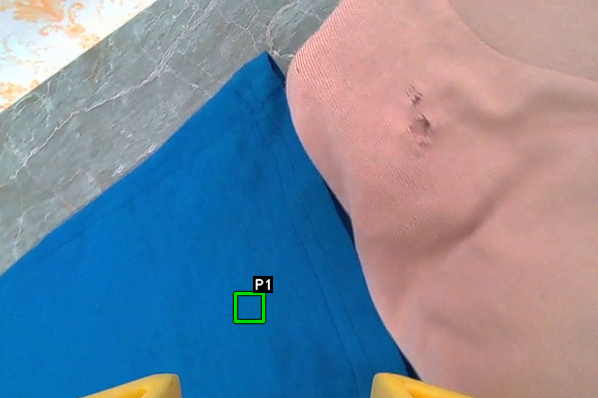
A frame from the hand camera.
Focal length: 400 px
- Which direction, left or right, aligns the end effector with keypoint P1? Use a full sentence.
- Measured against the claw, keypoint P1 lies left.
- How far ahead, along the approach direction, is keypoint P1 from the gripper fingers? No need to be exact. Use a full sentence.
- Looking down the gripper's axis, the fingertips are behind keypoint P1 by 65 millimetres.
